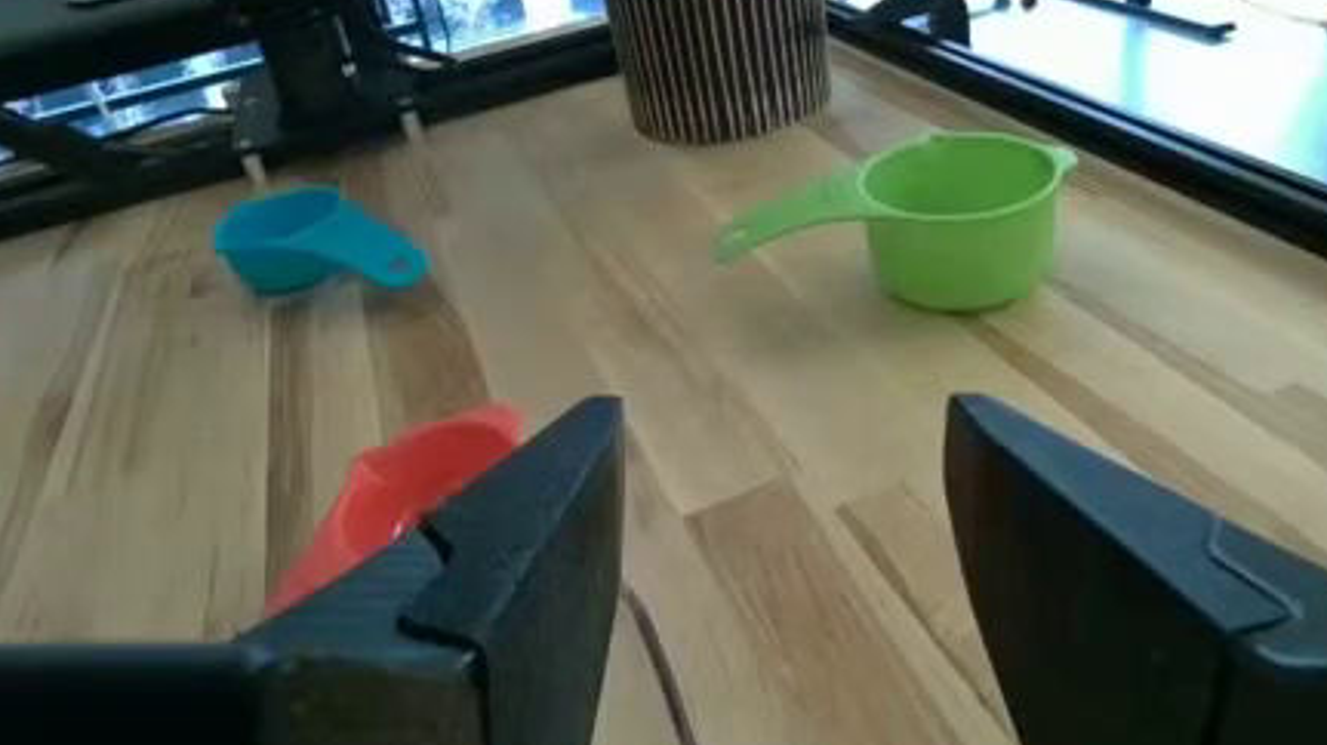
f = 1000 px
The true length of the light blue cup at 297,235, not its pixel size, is four inches.
